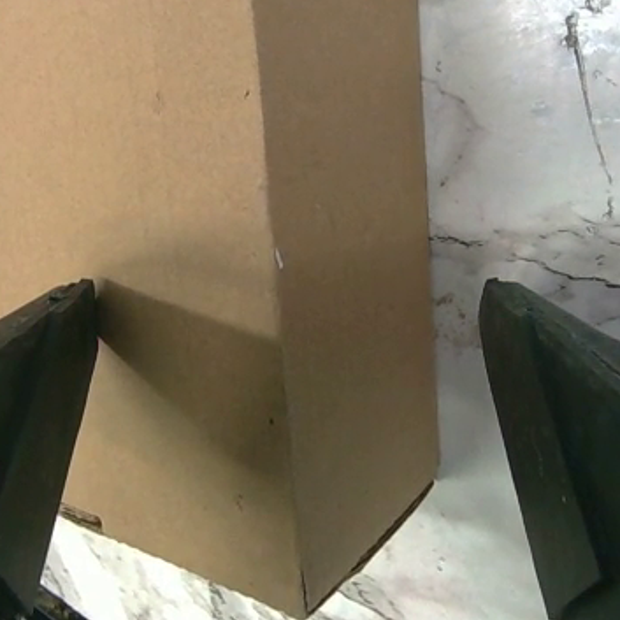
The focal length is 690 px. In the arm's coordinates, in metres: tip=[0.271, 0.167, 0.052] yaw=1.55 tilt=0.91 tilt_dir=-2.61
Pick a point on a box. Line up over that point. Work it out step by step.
Box: at (109, 37)
Spot straight below the gripper: (292, 300)
Gap right in the picture ~ -0.024 m
Gap up in the picture ~ 0.056 m
Picture right, in the arm's axes = (cos(yaw), sin(yaw)) = (cos(1.55), sin(1.55)) = (0.021, 1.000)
Picture up, in the arm's axes = (-sin(yaw), cos(yaw)) = (-1.000, 0.021)
Move = gap right * picture right + gap up * picture up = -0.024 * (0.021, 1.000) + 0.056 * (-1.000, 0.021) = (-0.057, -0.023) m
New position = tip + move = (0.271, 0.167) + (-0.057, -0.023) = (0.214, 0.144) m
Distance to move = sqrt((-0.057)**2 + (-0.023)**2) = 0.061 m
Lined up to begin with (within 0.02 m)? 0.061 >= 0.02, so no
